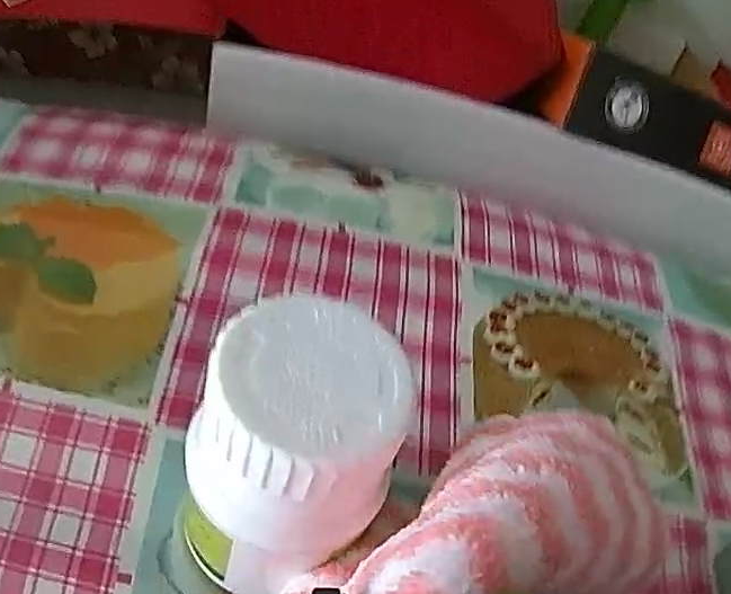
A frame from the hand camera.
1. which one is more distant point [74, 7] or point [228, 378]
Point [74, 7].
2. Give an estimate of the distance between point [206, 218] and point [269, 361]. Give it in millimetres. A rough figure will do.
183 mm.
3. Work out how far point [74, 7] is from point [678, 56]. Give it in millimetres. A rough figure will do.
578 mm.
